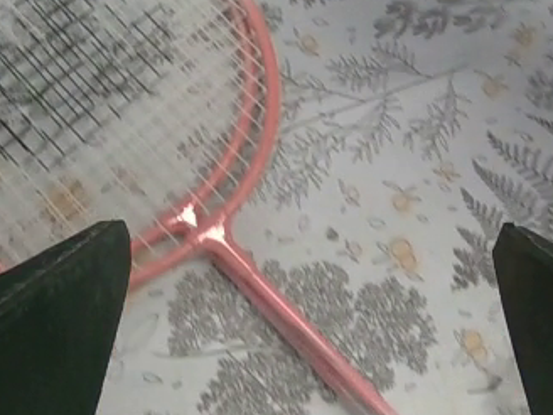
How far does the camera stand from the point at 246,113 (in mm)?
325

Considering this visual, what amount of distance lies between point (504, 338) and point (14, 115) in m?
0.27

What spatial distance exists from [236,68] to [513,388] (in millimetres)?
216

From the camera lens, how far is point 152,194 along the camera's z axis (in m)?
0.32

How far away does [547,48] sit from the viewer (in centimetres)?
37.6

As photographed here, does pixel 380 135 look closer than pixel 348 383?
No

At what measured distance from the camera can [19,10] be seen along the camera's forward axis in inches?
12.43

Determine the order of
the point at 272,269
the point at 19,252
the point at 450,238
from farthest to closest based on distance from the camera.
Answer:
the point at 450,238 > the point at 272,269 > the point at 19,252

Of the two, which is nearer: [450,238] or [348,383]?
[348,383]

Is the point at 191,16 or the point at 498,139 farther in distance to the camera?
the point at 498,139

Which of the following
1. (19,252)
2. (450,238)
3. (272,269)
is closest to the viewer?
(19,252)

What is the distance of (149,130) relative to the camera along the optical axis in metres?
0.32

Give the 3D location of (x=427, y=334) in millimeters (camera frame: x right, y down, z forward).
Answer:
(76, 64, 334)

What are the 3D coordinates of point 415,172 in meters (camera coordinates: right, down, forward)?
(0.074, -0.018, 0.346)

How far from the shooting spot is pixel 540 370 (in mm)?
122

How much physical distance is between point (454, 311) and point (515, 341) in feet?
0.67

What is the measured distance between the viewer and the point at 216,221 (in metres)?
0.31

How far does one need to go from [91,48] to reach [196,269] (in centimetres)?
11.7

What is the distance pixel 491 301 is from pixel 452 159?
77 millimetres

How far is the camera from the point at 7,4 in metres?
0.32

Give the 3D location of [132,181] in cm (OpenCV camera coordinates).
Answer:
(-6.7, -1.3, 31.5)

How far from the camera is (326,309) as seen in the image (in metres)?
0.33

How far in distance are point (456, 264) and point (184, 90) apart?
0.17m
